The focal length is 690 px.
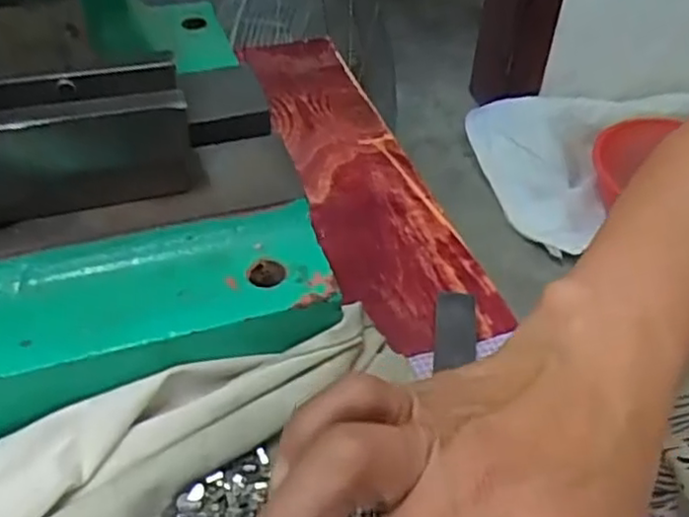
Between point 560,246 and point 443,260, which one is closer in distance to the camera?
point 443,260

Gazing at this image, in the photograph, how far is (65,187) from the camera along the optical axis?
0.258 meters

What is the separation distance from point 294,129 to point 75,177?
191 mm

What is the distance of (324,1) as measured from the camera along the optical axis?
41.68 inches

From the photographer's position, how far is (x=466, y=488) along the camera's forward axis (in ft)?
0.576

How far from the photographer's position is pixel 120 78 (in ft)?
0.859

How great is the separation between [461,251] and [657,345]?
0.481ft

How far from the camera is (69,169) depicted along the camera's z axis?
0.251 m

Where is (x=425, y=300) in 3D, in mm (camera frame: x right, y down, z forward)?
(40, 20, 336)

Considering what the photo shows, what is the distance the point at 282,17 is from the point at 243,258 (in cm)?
90.5

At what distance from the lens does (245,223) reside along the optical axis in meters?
0.274

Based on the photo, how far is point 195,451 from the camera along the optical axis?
241 mm

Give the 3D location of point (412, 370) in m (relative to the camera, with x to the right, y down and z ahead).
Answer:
(0.029, 0.048, 0.296)

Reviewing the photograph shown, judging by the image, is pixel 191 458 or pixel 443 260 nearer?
pixel 191 458

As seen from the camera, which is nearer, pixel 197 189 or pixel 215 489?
pixel 215 489

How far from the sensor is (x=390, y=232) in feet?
1.211

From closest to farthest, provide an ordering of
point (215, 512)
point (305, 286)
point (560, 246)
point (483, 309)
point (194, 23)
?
1. point (215, 512)
2. point (305, 286)
3. point (483, 309)
4. point (194, 23)
5. point (560, 246)

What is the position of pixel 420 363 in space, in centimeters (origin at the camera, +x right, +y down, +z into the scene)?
(3.3, 4.6, 29.9)

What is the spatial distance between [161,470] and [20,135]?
12.4cm

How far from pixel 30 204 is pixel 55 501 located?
0.107 m

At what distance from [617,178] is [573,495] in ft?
4.267

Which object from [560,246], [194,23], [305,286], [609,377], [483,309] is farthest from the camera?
[560,246]

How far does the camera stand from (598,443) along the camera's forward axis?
0.190 metres
